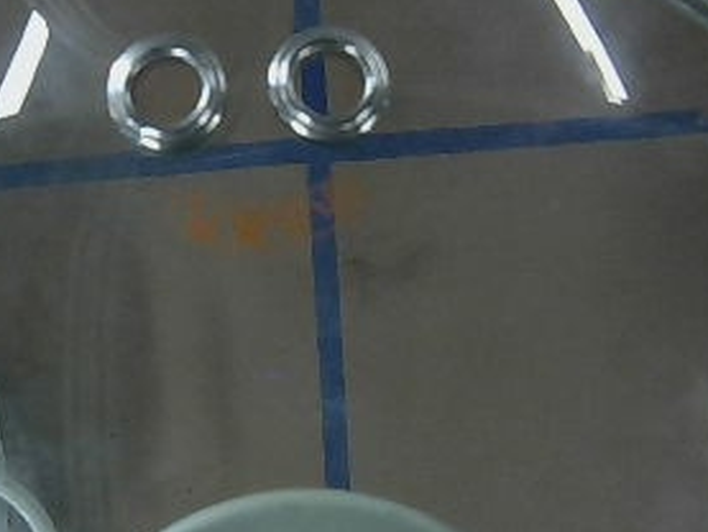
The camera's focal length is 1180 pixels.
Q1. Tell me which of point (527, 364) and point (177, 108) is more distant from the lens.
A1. Point (527, 364).

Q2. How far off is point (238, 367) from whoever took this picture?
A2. 424 millimeters.

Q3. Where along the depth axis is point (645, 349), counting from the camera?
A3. 454 millimeters.

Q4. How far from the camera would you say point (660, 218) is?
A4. 434 millimeters.

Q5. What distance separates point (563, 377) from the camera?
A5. 466 millimeters.

